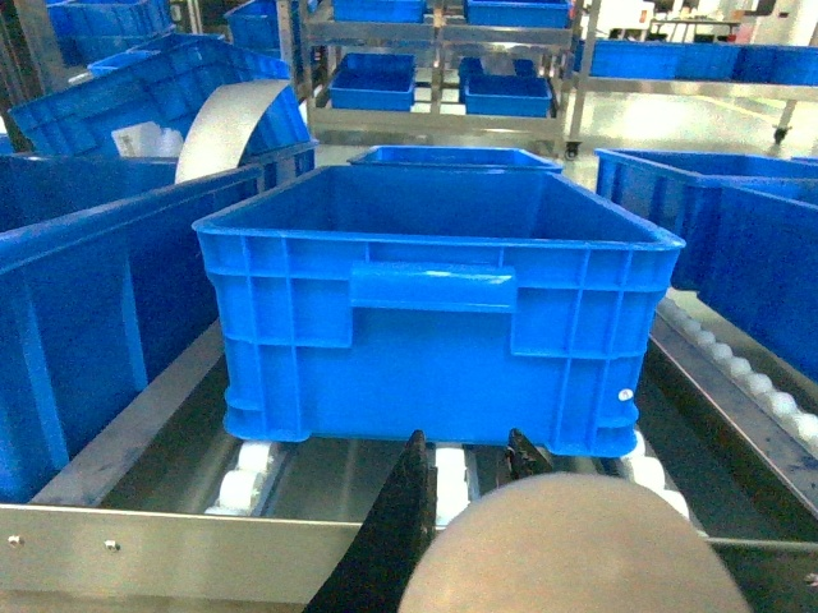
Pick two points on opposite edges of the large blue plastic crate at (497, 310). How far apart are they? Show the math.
True span ≈ 28.4 cm
Endpoints: (218, 297), (652, 318)
Span in the image = √((652 - 218)² + (318 - 297)²) = 435 px
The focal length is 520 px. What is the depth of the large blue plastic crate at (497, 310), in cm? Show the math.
Distance from the camera = focal length × true span / span in the image = 520 × 28.4 / 435 = 33.9 cm
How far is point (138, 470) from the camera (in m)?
0.348
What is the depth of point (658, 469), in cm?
37.2
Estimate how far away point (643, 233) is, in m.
0.345
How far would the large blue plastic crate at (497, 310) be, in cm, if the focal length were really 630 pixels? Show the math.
Distance from the camera = focal length × true span / span in the image = 630 × 28.4 / 435 = 41.1 cm
